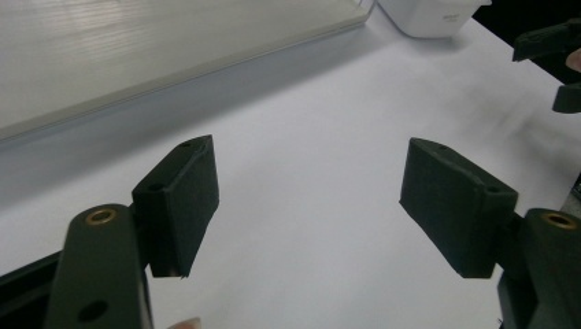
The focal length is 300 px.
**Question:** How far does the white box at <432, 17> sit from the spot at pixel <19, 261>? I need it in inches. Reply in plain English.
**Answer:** It comes to 17.6 in.

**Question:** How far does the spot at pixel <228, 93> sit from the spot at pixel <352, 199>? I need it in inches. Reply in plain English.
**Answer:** It comes to 5.4 in.

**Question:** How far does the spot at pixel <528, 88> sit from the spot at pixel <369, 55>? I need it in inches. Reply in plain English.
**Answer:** It comes to 9.9 in.

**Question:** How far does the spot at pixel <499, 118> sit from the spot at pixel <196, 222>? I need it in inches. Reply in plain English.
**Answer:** It comes to 15.4 in.

